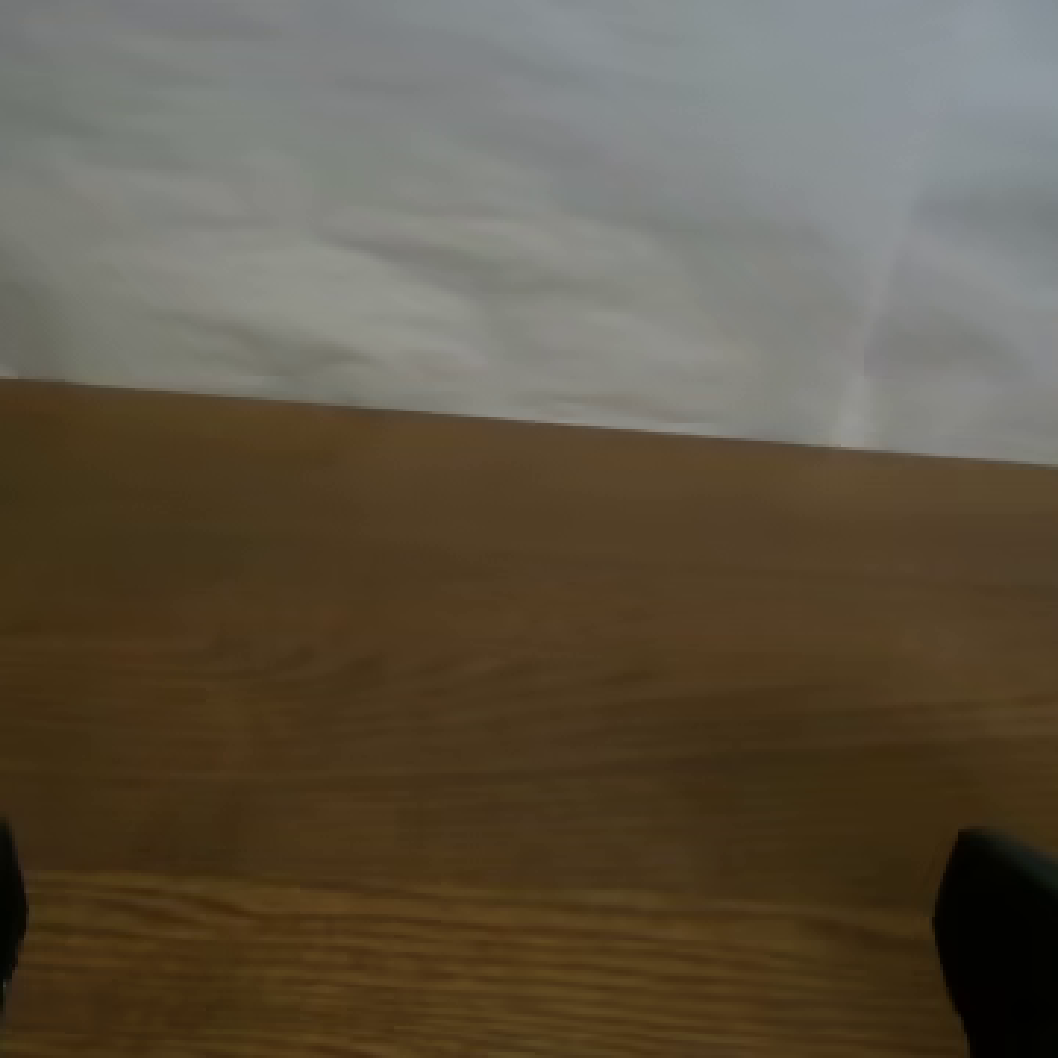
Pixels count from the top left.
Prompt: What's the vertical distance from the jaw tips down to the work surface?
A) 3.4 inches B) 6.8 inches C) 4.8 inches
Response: B

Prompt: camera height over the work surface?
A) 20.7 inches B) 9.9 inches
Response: B

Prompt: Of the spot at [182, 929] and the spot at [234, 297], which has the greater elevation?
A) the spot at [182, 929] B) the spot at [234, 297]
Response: B

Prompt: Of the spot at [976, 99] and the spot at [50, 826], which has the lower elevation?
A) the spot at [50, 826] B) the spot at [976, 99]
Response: A

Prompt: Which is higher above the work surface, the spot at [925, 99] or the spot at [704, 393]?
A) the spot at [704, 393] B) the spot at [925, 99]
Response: B

